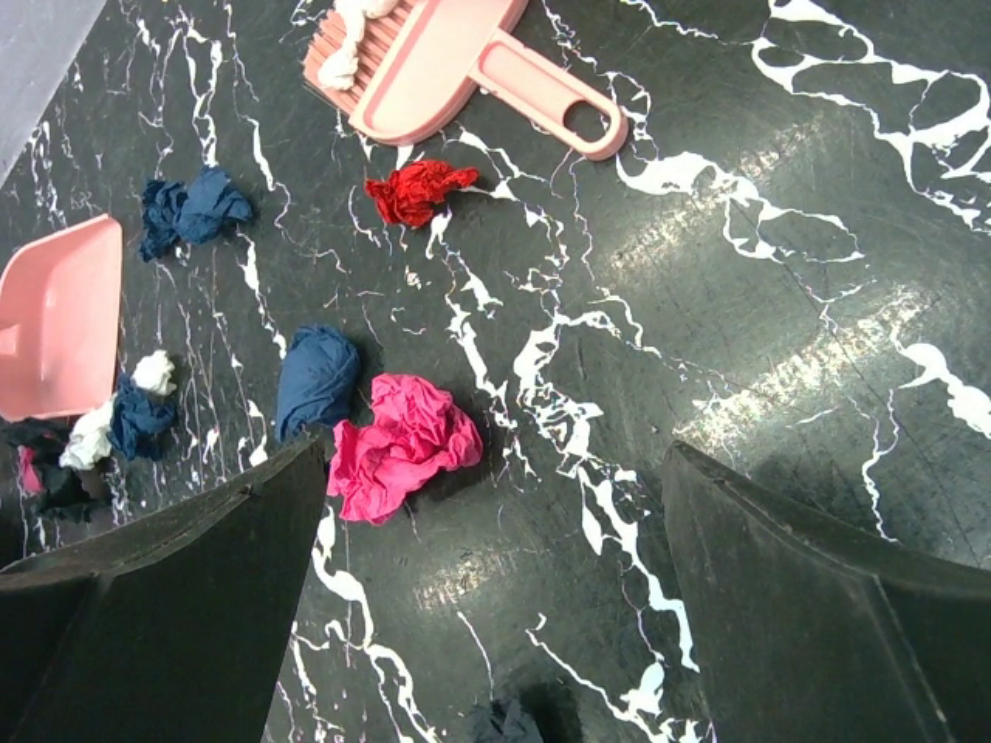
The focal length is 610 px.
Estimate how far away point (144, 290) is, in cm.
41.2
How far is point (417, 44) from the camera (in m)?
0.279
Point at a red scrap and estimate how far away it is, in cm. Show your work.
Pixel: (408, 197)
Endpoints: (415, 163), (434, 213)
Span in pixels = √((434 - 415)² + (213 - 163)²) = 53 px
Physical span ≈ 2.2 cm
Depth = focal length × physical span / span in pixels = 610 × 2.2 / 53 = 25.3 cm
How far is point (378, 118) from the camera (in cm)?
29.0
